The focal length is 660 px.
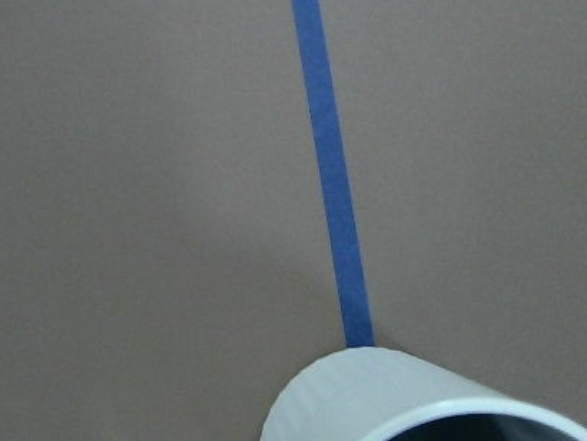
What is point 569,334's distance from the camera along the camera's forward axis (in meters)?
0.251

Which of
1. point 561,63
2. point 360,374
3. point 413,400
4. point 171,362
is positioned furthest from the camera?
point 561,63

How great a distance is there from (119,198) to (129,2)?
72 millimetres

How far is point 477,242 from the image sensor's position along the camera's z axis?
0.247 meters

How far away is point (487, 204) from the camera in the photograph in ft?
0.814

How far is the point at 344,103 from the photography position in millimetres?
241

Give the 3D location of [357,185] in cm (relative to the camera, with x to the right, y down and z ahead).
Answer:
(2.3, -1.3, 24.1)

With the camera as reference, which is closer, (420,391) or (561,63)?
(420,391)

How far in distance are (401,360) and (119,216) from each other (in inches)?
4.23

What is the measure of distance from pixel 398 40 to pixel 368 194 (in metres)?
0.058

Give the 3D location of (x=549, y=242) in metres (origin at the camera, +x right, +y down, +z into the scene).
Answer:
(0.092, 0.008, 0.251)

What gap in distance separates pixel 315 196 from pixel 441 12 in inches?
3.31

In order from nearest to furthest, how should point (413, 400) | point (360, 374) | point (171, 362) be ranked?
point (413, 400), point (360, 374), point (171, 362)

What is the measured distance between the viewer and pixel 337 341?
0.780ft

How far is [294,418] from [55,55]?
0.487ft

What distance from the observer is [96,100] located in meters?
0.229

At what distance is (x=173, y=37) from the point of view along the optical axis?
0.767 feet

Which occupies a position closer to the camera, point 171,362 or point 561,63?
point 171,362

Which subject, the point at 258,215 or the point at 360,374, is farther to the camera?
the point at 258,215

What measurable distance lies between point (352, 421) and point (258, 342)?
6.5cm

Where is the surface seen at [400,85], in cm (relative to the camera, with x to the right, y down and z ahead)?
(3.9, -5.0, 24.4)

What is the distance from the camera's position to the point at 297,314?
0.236 m

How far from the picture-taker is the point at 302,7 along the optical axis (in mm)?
241
